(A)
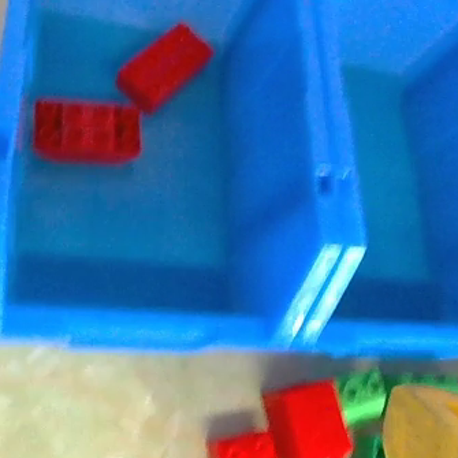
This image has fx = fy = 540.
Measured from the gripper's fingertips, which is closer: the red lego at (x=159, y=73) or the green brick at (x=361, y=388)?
green brick
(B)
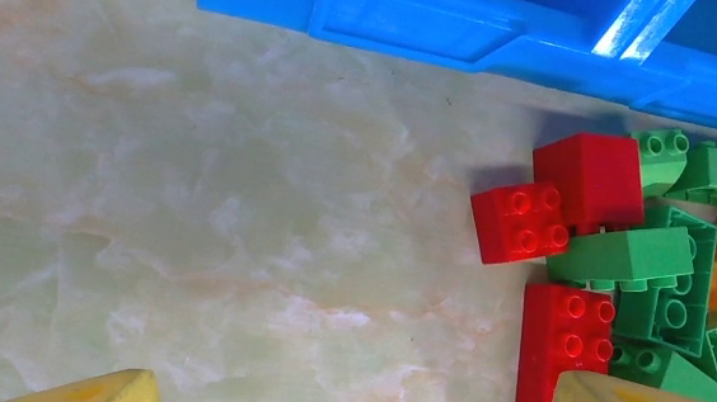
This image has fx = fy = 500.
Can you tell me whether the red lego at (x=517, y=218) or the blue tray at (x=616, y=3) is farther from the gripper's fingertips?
blue tray
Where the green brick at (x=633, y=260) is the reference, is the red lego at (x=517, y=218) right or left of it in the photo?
left
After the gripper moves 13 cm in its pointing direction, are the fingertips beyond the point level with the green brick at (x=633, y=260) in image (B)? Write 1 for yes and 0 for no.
1
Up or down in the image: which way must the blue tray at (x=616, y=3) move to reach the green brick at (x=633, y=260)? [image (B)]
down
